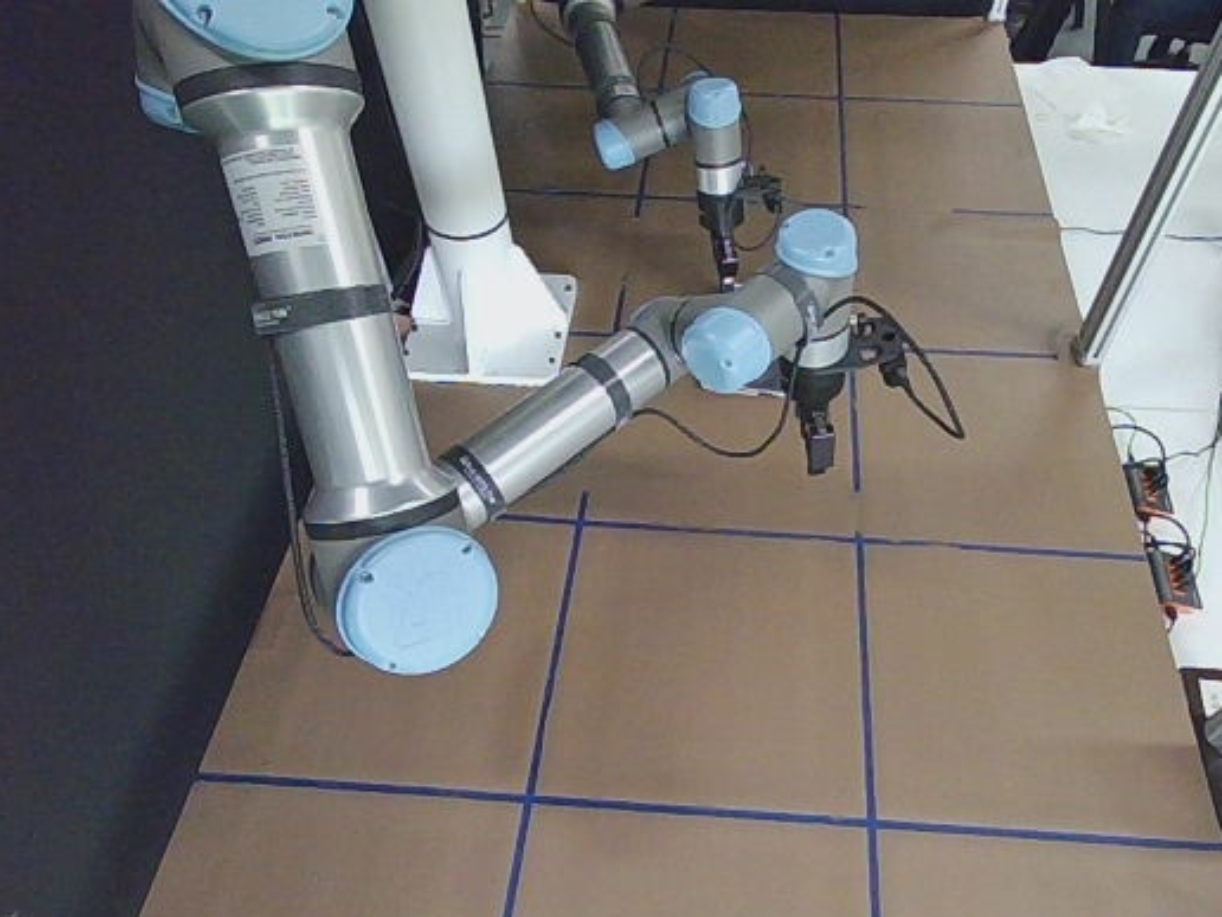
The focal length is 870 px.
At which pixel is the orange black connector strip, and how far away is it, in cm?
(1173, 574), 128.4 cm
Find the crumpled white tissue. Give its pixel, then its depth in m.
(1095, 124), 2.036 m
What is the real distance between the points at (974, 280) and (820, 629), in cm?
79.6
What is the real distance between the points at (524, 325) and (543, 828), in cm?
82.1
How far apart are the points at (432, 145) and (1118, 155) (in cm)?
160.4
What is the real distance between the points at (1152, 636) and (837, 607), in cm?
41.2
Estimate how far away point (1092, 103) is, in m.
2.114
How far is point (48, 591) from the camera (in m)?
0.882
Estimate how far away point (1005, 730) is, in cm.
107.3
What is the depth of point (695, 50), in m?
2.054
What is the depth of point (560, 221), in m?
1.665
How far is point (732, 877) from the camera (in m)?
0.973
